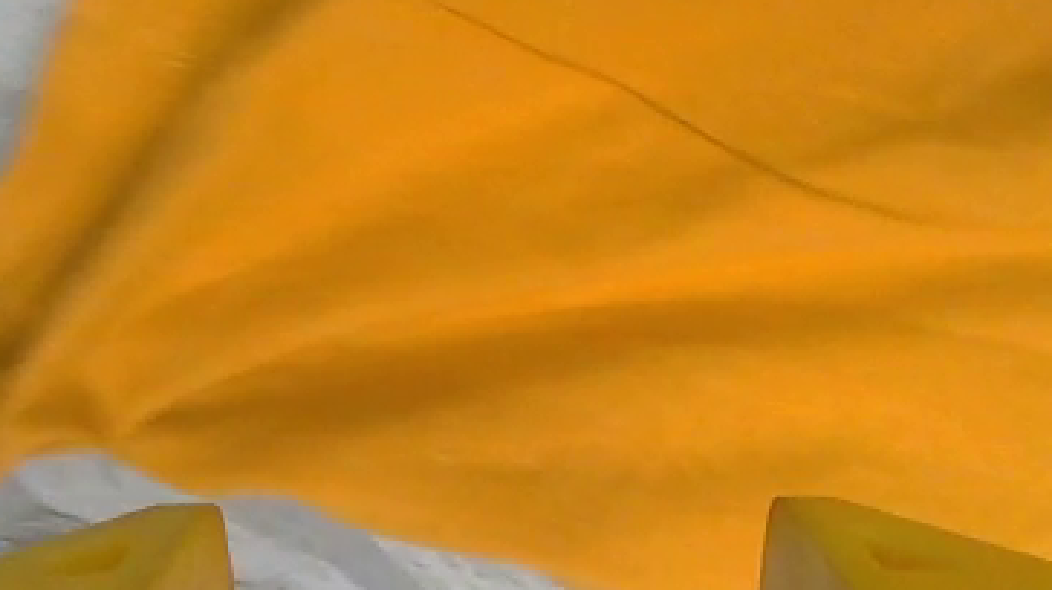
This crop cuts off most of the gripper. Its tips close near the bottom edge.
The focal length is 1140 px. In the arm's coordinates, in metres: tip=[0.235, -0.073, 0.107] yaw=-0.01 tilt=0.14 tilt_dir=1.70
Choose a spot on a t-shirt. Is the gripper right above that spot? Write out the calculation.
T-shirt: at (749, 21)
Spot straight below the gripper: (500, 182)
Offset right in the image ~ 0.037 m
Offset up in the image ~ 0.026 m
Image right, in the arm's axes = (cos(yaw), sin(yaw)) = (cos(-0.01), sin(-0.01)) = (1.000, -0.010)
Image up, in the arm's axes = (-sin(yaw), cos(yaw)) = (0.010, 1.000)
Move = offset right * image right + offset up * image up = 0.037 * (1.000, -0.010) + 0.026 * (0.010, 1.000) = (0.037, 0.026) m
Target = tip + move = (0.235, -0.073) + (0.037, 0.026) = (0.272, -0.047) m
Distance to move = sqrt(0.037**2 + 0.026**2) = 0.045 m
Lined up (within 0.02 m)? 0.045 >= 0.02, so no
